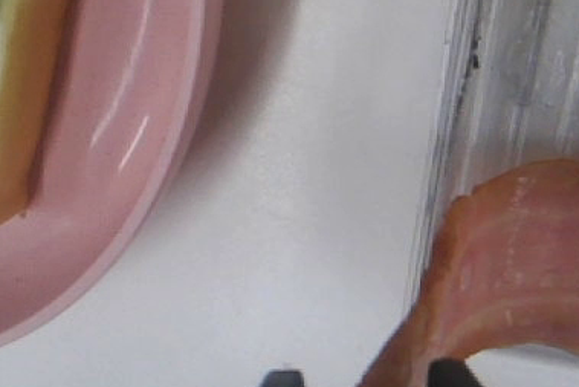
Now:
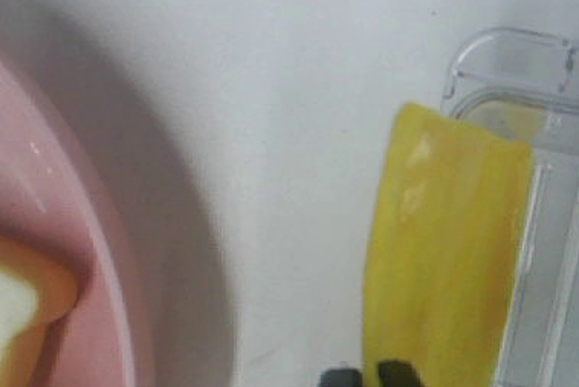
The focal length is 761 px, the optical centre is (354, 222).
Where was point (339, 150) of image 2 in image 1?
out of view
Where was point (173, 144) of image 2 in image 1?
out of view
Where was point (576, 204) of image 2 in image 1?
out of view
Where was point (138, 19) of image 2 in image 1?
out of view
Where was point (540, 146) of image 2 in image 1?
out of view
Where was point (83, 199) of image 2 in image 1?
out of view
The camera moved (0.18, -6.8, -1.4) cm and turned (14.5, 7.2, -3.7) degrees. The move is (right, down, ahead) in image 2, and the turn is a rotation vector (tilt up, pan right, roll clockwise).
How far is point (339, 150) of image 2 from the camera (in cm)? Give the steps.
Same point in image 1: out of view, so can't triangulate
Estimated depth ~ 18.5 cm
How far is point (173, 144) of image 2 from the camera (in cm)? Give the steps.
Same point in image 1: out of view, so can't triangulate
Estimated depth ~ 18.7 cm
